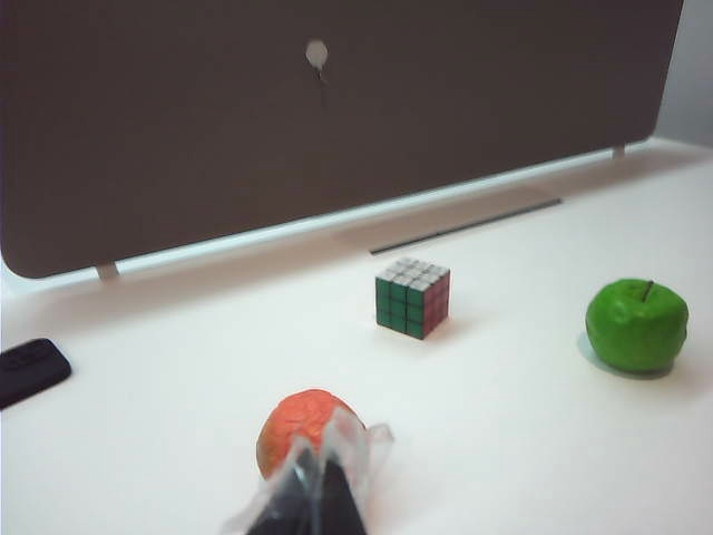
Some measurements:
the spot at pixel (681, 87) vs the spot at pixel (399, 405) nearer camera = spot at pixel (399, 405)
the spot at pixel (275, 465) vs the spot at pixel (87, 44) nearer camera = spot at pixel (275, 465)
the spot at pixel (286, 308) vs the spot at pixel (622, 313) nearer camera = spot at pixel (622, 313)
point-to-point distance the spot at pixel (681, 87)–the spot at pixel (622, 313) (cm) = 96.5
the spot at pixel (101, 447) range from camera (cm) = 39.8
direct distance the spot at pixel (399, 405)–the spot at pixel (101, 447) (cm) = 23.8
